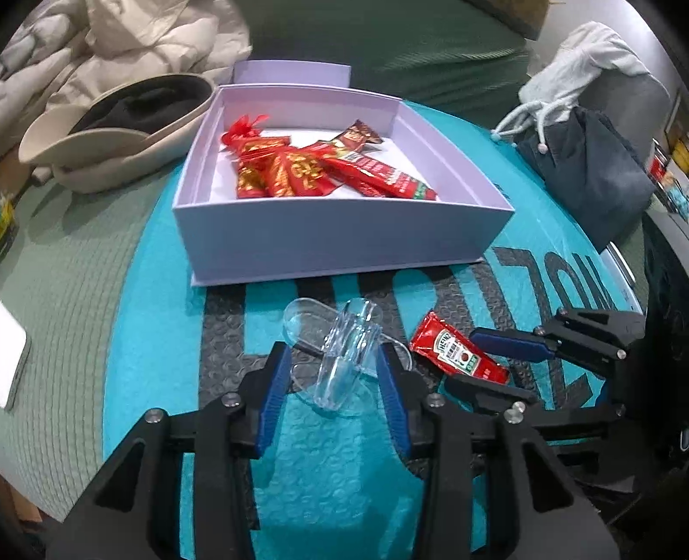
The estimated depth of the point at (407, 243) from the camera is 0.16 m.
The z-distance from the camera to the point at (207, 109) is 0.22 m.
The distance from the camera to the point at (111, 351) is 0.11 m.
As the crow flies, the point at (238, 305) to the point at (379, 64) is 0.58 m.
